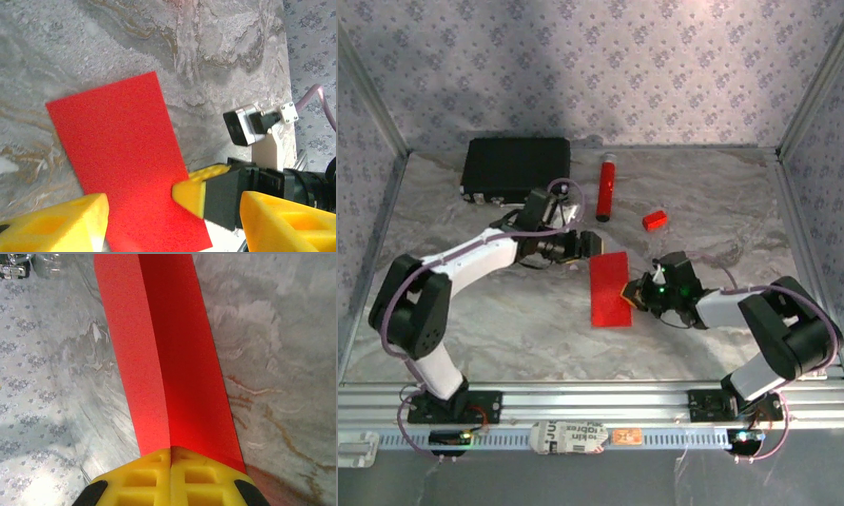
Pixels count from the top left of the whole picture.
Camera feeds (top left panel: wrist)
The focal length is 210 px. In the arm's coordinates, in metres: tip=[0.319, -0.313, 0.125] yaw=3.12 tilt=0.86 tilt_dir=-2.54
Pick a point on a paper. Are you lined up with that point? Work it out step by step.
Paper: at (115, 152)
Spot straight below the gripper: (84, 169)
Offset right in the image ≈ 0.025 m
Offset up in the image ≈ 0.013 m
Image right, in the arm's axes = (cos(yaw), sin(yaw)) = (cos(3.12), sin(3.12)) = (-1.000, 0.022)
Image up, in the arm's axes = (-sin(yaw), cos(yaw)) = (-0.022, -1.000)
Move = offset right · image right + offset up · image up = 0.025 · (-1.000, 0.022) + 0.013 · (-0.022, -1.000) = (-0.025, -0.012) m
Goal = tip + move = (0.319, -0.313) + (-0.025, -0.012) = (0.294, -0.325) m
Distance to move = √((-0.025)² + (-0.012)²) = 0.028 m
Lined up (within 0.02 m)? 0.028 ≥ 0.02, so no
